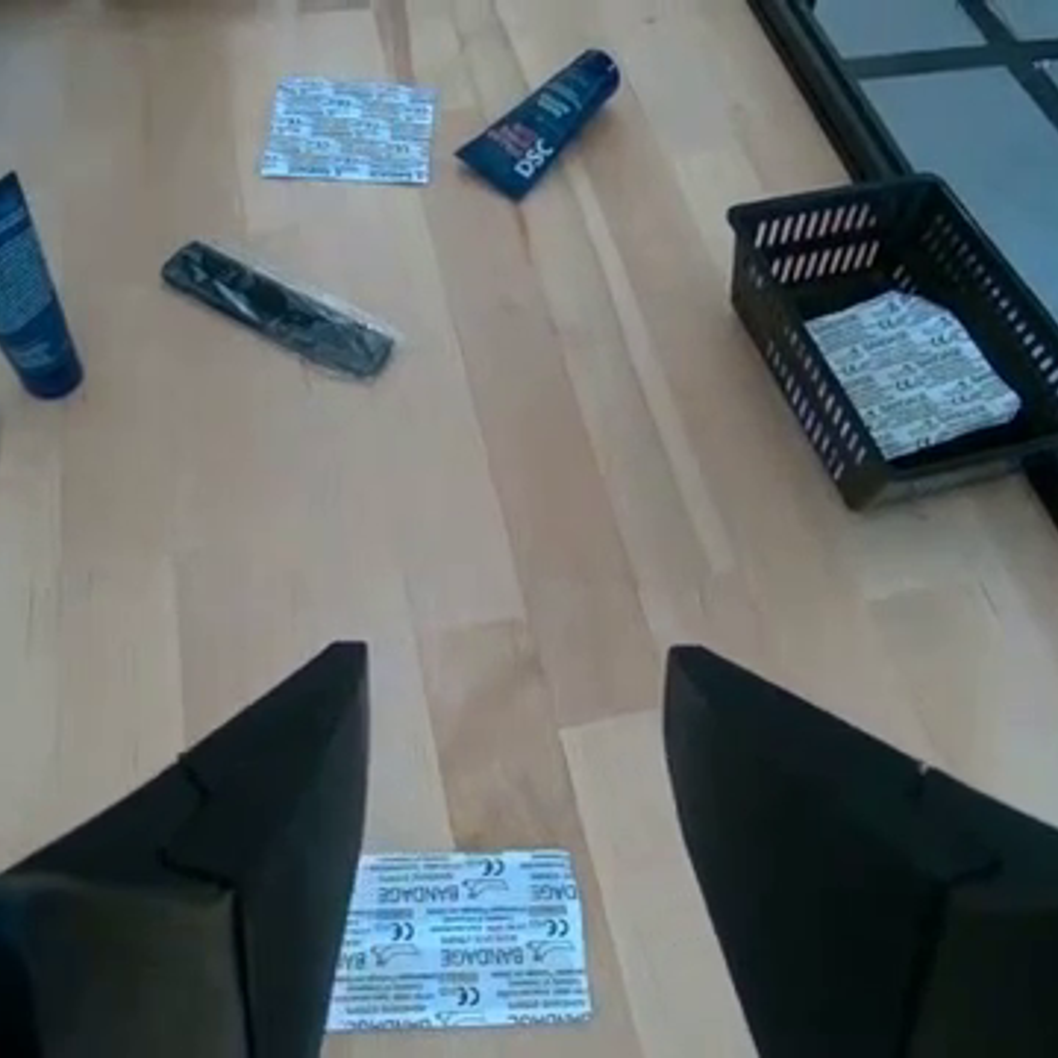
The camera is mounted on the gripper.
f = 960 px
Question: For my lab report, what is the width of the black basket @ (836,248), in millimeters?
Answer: 117 mm

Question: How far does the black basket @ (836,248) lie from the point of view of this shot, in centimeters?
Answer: 46.8 cm

